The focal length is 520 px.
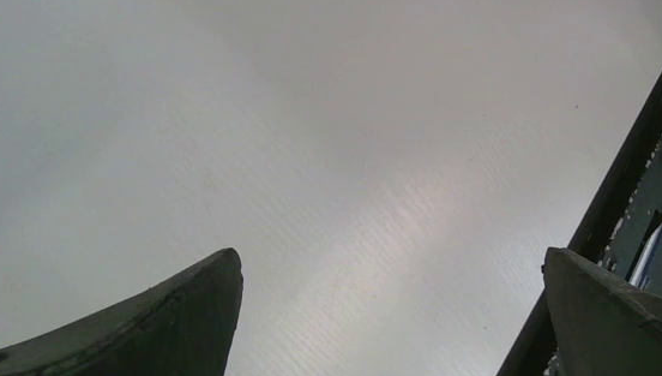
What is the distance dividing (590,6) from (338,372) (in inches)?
15.45

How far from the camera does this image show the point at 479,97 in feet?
1.201

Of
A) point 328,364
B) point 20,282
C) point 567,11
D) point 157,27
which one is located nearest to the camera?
point 20,282

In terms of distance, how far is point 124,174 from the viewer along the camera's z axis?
0.812 feet

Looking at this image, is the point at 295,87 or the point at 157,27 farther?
the point at 295,87

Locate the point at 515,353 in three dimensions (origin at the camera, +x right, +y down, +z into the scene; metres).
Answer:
(0.136, 0.123, 0.365)

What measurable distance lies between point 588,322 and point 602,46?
0.432m

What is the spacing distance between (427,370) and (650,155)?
0.336 m

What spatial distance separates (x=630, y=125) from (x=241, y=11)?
38.6 cm

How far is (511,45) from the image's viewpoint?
0.390 meters

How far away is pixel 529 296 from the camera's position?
0.374 meters

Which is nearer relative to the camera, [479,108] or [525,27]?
[479,108]

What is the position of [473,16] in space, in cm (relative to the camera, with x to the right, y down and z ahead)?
(10.4, -12.6, 37.1)

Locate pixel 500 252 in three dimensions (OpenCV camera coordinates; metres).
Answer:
(0.123, 0.047, 0.363)

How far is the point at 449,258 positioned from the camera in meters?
0.338

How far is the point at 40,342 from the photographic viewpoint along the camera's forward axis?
3.53 inches

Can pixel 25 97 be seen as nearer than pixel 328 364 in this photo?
Yes

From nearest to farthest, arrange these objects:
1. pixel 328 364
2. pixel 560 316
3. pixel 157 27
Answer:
pixel 560 316 → pixel 157 27 → pixel 328 364

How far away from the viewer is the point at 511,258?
0.368 meters

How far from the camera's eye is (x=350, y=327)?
11.67 inches

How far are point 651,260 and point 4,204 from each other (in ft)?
1.642

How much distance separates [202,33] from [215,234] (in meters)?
0.101

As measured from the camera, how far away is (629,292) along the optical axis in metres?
0.098
